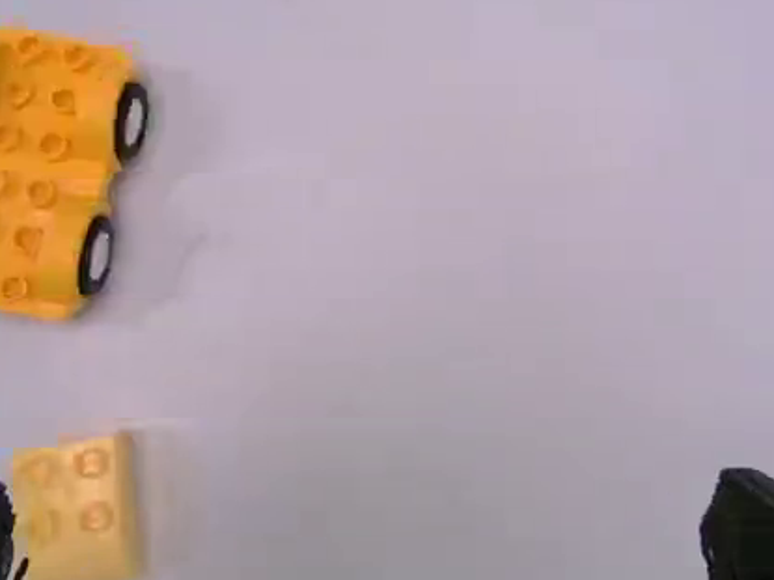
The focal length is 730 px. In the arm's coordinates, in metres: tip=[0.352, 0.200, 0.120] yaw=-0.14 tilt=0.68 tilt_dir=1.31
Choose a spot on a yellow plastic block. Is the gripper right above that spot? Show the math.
Yellow plastic block: at (71, 489)
Spot straight below the gripper: (323, 452)
Offset right in the image ≈ -0.078 m
Offset up in the image ≈ -0.009 m
Image right, in the arm's axes = (cos(yaw), sin(yaw)) = (cos(-0.14), sin(-0.14)) = (0.990, -0.140)
Image up, in the arm's axes = (-sin(yaw), cos(yaw)) = (0.140, 0.990)
Move = offset right × image right + offset up × image up = -0.078 × (0.990, -0.140) + (-0.009) × (0.140, 0.990) = (-0.078, 0.002) m
New position = tip + move = (0.352, 0.200) + (-0.078, 0.002) = (0.274, 0.202) m
Distance to move = √((-0.078)² + 0.002²) = 0.078 m
Lined up (within 0.02 m)? 0.078 ≥ 0.02, so no
